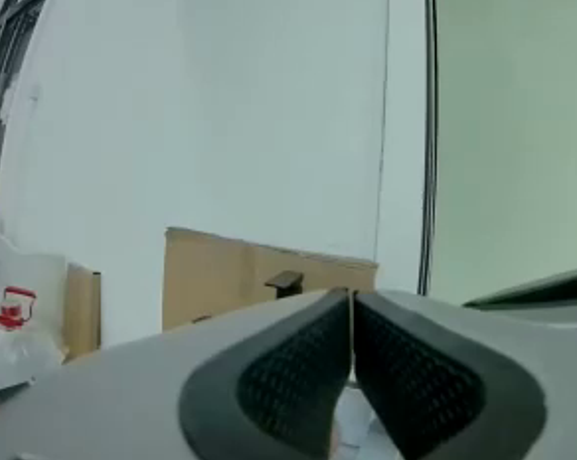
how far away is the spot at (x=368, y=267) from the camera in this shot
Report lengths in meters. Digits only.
0.635
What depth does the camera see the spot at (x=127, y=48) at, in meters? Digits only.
1.034
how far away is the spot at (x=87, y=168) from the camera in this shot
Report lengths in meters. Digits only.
1.129
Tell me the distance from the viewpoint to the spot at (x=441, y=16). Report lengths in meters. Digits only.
0.696
